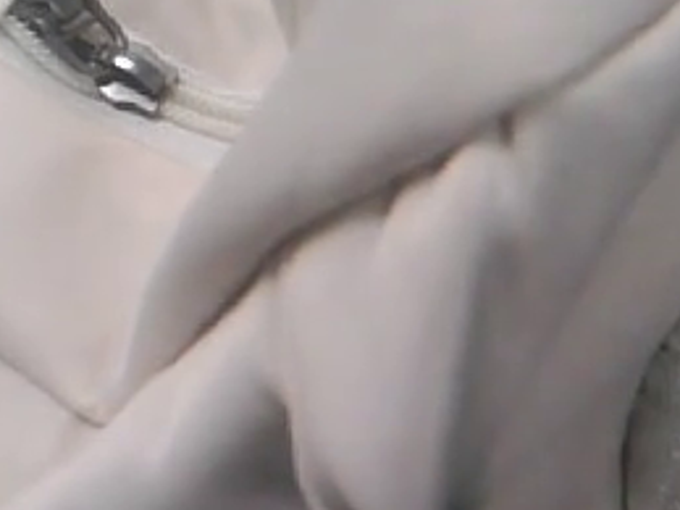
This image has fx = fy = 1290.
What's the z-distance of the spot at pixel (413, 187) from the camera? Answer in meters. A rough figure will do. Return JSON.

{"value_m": 0.11}

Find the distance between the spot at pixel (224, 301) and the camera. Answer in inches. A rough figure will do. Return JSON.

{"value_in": 5}

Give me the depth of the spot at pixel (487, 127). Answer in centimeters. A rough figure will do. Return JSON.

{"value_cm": 11}

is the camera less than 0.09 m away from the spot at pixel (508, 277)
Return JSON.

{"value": false}

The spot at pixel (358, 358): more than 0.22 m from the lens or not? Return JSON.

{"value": false}

